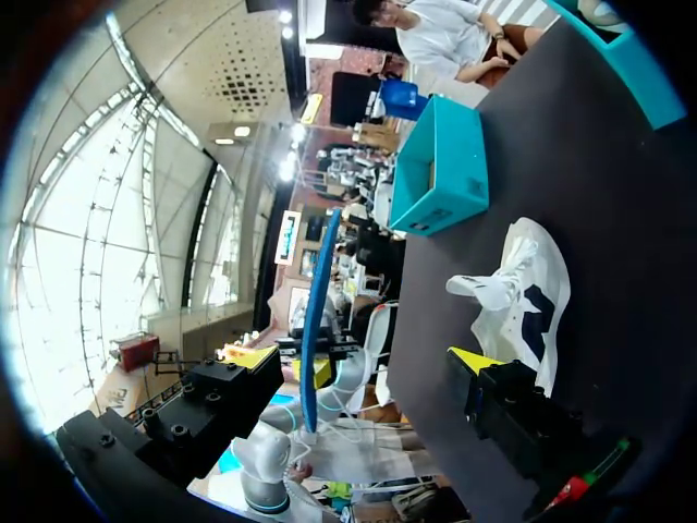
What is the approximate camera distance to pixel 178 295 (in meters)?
4.649

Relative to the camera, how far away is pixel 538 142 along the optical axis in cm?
27.7

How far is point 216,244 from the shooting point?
19.816 ft

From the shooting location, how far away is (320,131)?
5.796m

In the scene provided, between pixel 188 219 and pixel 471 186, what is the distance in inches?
274.30

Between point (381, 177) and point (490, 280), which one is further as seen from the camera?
point (381, 177)

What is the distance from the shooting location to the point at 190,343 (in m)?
4.729

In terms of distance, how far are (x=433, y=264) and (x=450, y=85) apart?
2903 mm

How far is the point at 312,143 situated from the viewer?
601.5 centimetres

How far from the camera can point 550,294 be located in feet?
0.742

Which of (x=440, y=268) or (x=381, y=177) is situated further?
(x=381, y=177)

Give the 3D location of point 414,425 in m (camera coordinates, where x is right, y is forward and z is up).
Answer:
(0.163, 0.599, -0.506)

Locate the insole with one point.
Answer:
[314, 316]

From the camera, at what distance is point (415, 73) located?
143.58 inches

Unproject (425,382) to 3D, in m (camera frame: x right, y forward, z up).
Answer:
(0.184, 0.607, -0.343)

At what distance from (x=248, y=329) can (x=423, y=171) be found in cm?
793.6

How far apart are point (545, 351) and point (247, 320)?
823.9 centimetres

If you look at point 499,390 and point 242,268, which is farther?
point 242,268
